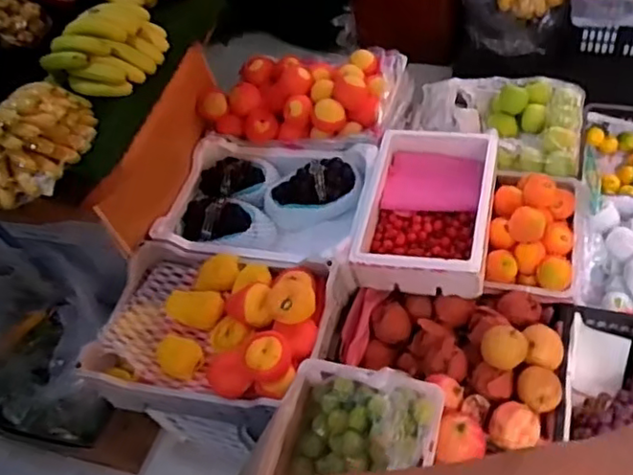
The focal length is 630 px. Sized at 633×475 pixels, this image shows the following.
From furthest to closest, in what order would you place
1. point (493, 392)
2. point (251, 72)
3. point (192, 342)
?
point (251, 72)
point (192, 342)
point (493, 392)

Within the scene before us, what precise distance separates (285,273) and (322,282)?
0.090m

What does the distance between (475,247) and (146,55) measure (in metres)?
0.851

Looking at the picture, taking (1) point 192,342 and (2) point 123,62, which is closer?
(2) point 123,62

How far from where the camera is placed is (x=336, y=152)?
1757 millimetres

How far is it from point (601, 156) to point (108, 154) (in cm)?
137.5

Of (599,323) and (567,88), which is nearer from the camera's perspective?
(599,323)

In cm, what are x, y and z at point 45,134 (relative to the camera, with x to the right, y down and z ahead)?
(-49.8, -19.2, 120.2)

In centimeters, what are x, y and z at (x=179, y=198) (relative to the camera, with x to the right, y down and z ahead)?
(-37.6, -10.9, 178.2)

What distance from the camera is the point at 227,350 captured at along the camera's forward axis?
1.433 m

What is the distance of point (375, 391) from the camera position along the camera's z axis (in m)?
1.220

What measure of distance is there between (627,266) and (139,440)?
138.4 centimetres

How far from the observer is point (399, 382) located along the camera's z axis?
3.944ft

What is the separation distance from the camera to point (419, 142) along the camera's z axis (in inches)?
65.49

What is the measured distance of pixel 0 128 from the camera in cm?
117.0

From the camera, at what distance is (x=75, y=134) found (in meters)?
1.253

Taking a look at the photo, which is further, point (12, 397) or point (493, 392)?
point (12, 397)

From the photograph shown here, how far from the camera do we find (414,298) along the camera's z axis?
1526 millimetres

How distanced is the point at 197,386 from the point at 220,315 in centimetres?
17.2

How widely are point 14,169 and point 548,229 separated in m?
1.151

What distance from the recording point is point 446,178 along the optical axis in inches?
64.35

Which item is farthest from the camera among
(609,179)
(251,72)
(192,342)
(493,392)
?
(251,72)

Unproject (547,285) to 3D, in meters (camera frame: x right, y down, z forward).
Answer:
(0.556, 0.117, 1.482)
